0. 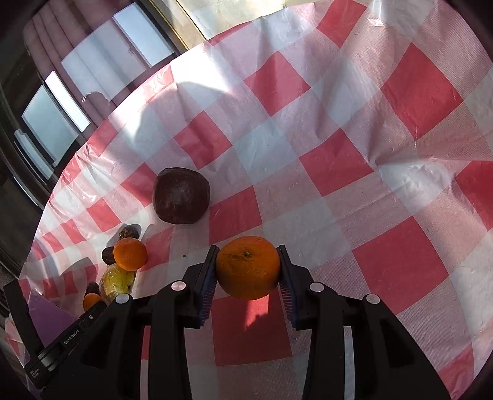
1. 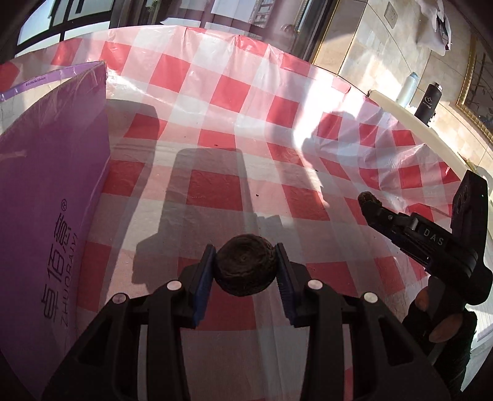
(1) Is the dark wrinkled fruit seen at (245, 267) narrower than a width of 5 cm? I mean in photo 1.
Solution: yes
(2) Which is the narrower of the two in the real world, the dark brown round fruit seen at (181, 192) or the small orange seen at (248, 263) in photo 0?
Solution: small orange
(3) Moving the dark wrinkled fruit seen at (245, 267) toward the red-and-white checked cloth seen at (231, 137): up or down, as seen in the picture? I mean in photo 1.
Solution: up
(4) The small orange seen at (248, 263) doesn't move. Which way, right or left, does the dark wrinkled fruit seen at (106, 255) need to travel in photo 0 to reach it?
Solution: right
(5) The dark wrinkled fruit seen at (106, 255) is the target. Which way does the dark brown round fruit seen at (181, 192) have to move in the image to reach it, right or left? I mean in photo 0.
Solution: left
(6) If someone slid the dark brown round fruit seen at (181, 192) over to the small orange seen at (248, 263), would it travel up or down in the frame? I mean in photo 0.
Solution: down
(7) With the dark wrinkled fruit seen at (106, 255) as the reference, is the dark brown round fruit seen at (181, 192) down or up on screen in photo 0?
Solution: up
